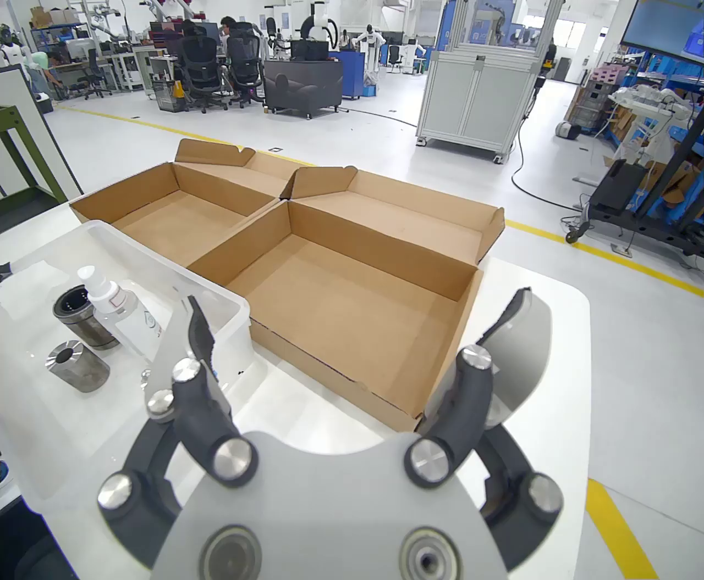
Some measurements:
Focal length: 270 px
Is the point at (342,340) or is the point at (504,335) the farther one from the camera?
the point at (342,340)
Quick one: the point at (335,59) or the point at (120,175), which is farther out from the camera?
the point at (335,59)
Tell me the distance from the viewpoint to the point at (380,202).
approximately 54.8 centimeters
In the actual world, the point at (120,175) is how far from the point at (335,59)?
approximately 259.9 centimeters
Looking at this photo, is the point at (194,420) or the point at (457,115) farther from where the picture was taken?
the point at (457,115)
